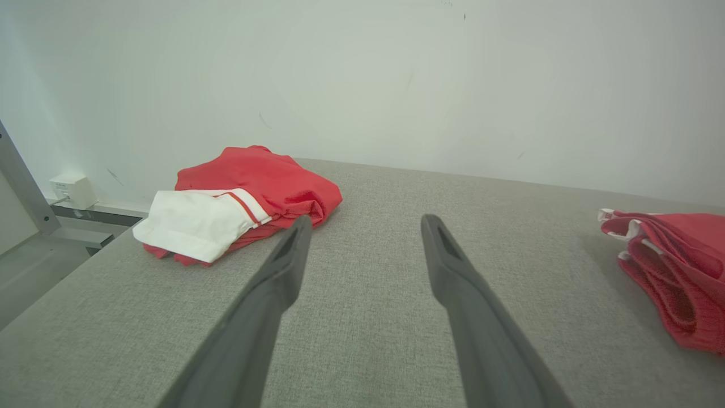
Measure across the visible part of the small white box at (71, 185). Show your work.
Real size ≈ 11.0 cm
Endpoints: (69, 172), (76, 210)
Apparent size = √((76 − 69)² + (210 − 172)²) = 39 px
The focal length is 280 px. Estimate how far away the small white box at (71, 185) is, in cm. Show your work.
Distance from the camera = focal length × real size ÷ apparent size = 280 × 11.0 ÷ 39 = 79.0 cm
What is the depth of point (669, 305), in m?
0.223
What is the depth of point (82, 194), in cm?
75.7
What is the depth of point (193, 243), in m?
0.234
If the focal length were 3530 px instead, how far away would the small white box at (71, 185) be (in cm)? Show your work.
Distance from the camera = focal length × real size ÷ apparent size = 3530 × 11.0 ÷ 39 = 995.6 cm
